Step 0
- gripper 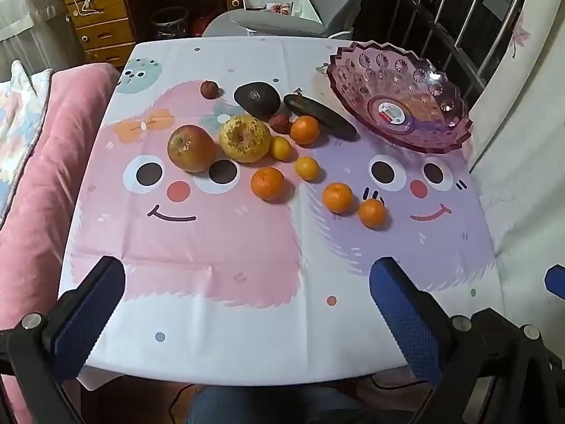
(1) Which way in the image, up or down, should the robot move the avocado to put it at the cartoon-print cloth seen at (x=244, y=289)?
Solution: down
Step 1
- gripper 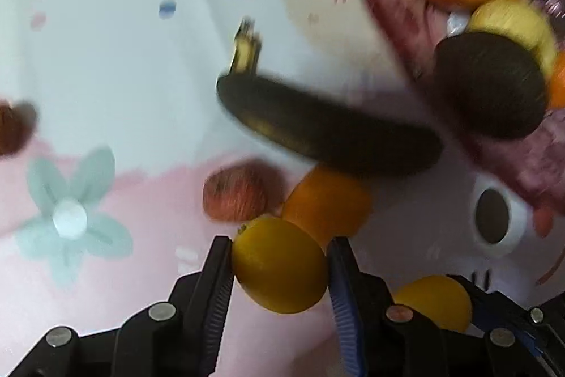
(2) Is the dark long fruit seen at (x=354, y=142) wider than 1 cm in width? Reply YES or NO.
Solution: YES
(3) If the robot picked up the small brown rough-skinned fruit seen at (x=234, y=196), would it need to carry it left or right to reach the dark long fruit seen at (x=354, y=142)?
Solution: right
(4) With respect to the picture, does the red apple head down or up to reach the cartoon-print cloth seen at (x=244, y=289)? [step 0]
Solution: down
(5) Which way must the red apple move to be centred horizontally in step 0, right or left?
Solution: right
